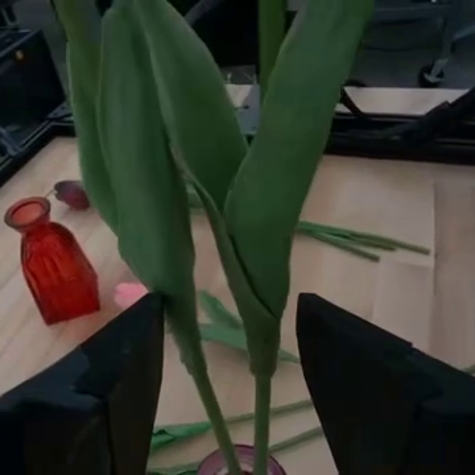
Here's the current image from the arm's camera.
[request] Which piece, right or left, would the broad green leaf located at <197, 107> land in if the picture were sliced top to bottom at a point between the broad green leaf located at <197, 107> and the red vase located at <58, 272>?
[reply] right
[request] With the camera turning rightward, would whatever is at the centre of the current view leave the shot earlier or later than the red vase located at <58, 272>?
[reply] later
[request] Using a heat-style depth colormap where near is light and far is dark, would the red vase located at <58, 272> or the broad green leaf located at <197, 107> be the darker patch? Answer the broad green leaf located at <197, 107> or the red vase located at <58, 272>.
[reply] the red vase
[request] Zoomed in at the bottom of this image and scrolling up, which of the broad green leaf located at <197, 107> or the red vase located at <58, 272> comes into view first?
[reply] the red vase
